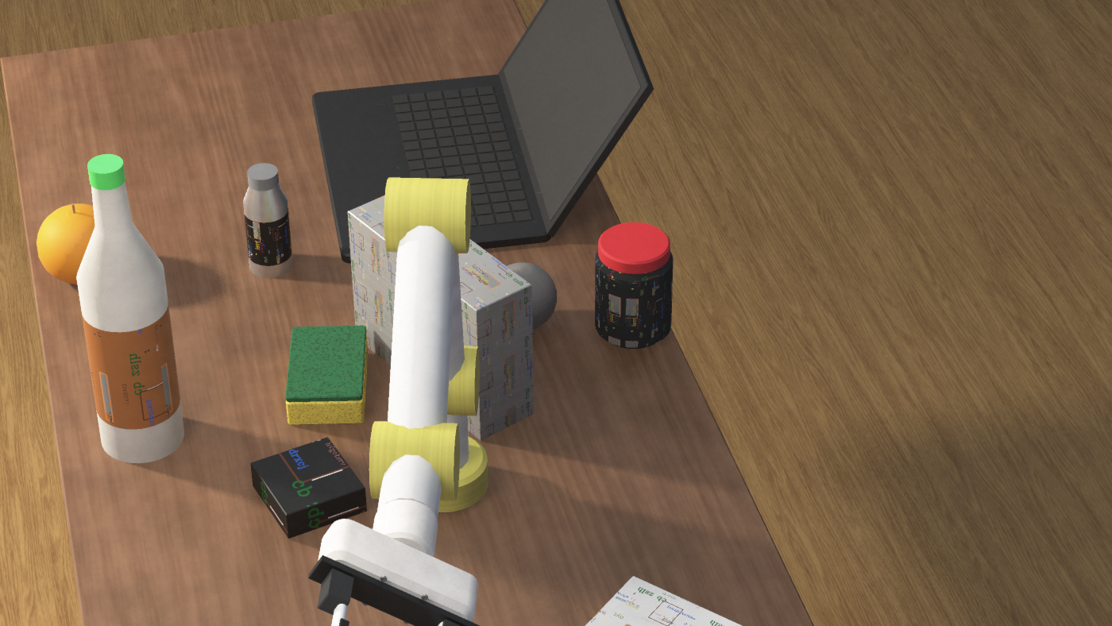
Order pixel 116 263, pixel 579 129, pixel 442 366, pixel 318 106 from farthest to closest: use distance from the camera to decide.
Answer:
pixel 318 106 → pixel 579 129 → pixel 116 263 → pixel 442 366

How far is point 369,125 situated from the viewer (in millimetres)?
2703

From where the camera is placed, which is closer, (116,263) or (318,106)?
(116,263)

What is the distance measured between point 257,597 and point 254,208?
18.65 inches

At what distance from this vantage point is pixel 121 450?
2268 millimetres

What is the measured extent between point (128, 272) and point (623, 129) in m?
0.562

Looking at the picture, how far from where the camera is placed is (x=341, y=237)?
253.7 centimetres

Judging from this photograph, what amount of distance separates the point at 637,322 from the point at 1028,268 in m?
1.777

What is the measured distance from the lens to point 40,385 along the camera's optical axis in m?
3.792

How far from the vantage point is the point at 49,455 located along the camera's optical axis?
3.661 m

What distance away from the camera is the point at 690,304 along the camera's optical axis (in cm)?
394.5

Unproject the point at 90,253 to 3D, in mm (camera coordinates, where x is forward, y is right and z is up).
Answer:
(2163, -402, 51)

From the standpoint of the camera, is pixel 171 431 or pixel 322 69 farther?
pixel 322 69

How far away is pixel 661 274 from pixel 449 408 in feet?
0.994

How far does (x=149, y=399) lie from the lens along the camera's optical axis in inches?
88.01

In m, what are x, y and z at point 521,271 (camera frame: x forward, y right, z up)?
(2.394, -0.033, 0.040)

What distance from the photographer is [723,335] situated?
12.731 ft
